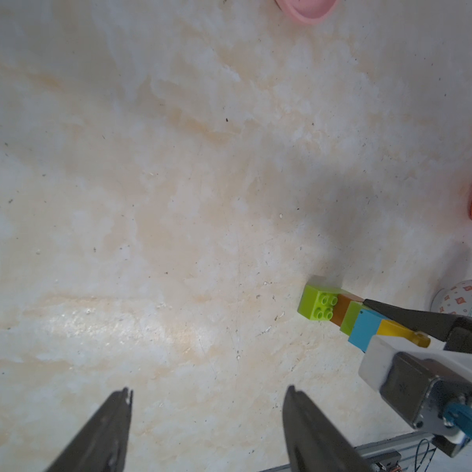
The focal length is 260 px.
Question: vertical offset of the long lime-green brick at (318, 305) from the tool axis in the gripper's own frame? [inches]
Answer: down 3.5in

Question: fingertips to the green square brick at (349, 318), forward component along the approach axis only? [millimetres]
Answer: around 143mm

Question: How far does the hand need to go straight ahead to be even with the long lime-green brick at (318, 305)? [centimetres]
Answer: around 16.2cm

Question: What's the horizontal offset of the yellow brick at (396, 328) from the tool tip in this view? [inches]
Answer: right 6.3in

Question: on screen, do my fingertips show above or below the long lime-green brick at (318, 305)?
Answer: below

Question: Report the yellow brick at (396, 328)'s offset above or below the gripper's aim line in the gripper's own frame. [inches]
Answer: down 2.5in

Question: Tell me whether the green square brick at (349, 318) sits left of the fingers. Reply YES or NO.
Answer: NO

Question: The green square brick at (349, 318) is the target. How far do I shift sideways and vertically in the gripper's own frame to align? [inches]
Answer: right 5.9in; down 3.5in

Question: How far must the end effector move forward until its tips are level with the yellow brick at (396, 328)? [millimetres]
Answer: around 102mm

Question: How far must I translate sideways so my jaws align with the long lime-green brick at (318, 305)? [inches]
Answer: right 5.0in

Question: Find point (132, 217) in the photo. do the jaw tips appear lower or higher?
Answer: lower

